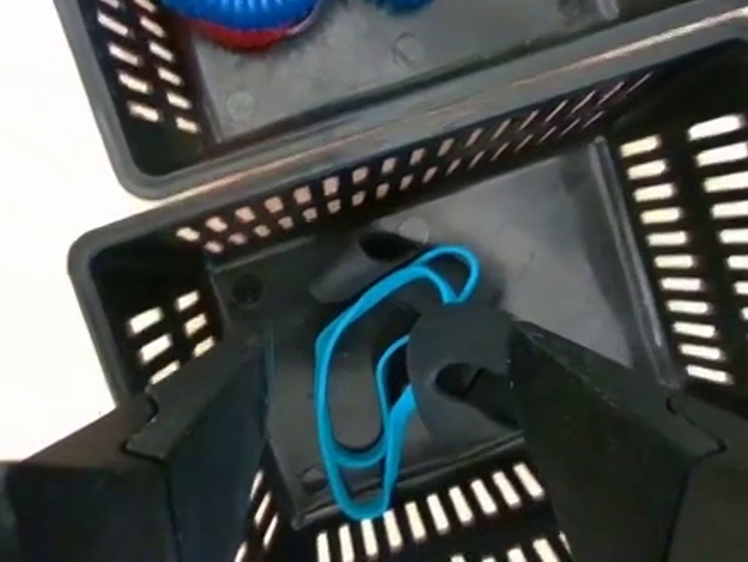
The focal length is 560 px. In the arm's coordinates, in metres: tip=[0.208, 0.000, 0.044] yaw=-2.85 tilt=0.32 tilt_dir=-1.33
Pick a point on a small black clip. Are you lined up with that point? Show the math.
Small black clip: pixel (458, 357)
Where the gripper would land: (378, 310)
Offset right in the picture ~ 0.019 m
Offset up in the picture ~ -0.010 m
Picture right, in the arm's axes = (cos(yaw), sin(yaw)) = (cos(-2.85), sin(-2.85)) = (-0.958, -0.287)
Picture up, in the arm's axes = (-sin(yaw), cos(yaw)) = (0.287, -0.958)
Move = offset right * picture right + offset up * picture up = 0.019 * (-0.958, -0.287) + (-0.010) * (0.287, -0.958) = (-0.021, 0.004) m
Target = tip + move = (0.208, 0.000) + (-0.021, 0.004) = (0.187, 0.004) m
Distance to move = sqrt((-0.021)**2 + 0.004**2) = 0.021 m
Lined up (within 0.02 m)? 0.021 >= 0.02, so no
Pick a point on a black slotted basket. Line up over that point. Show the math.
Black slotted basket: pixel (656, 204)
Where the gripper would land: (378, 310)
Offset right in the picture ~ 0.078 m
Offset up in the picture ~ 0.031 m
Picture right, in the arm's axes = (cos(yaw), sin(yaw)) = (cos(-2.85), sin(-2.85)) = (-0.958, -0.287)
Picture up, in the arm's axes = (-sin(yaw), cos(yaw)) = (0.287, -0.958)
Move = offset right * picture right + offset up * picture up = 0.078 * (-0.958, -0.287) + 0.031 * (0.287, -0.958) = (-0.066, -0.052) m
Target = tip + move = (0.208, 0.000) + (-0.066, -0.052) = (0.142, -0.052) m
Distance to move = sqrt((-0.066)**2 + (-0.052)**2) = 0.084 m
Lined up already (within 0.02 m)? 0.084 >= 0.02, so no
